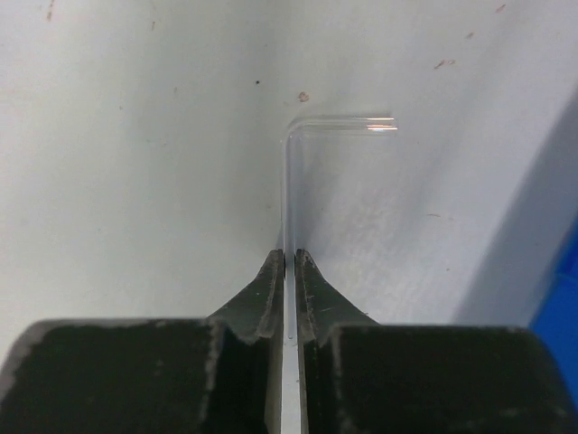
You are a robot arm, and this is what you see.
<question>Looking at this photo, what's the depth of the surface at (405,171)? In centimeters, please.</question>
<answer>14.9cm</answer>
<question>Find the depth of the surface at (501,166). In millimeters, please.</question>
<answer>149mm</answer>
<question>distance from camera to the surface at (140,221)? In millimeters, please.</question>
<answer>151mm</answer>
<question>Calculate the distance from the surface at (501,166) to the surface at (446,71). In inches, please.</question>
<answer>1.8in</answer>
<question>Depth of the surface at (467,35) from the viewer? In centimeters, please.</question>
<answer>14.1cm</answer>
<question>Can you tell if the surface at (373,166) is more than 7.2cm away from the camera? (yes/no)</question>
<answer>yes</answer>
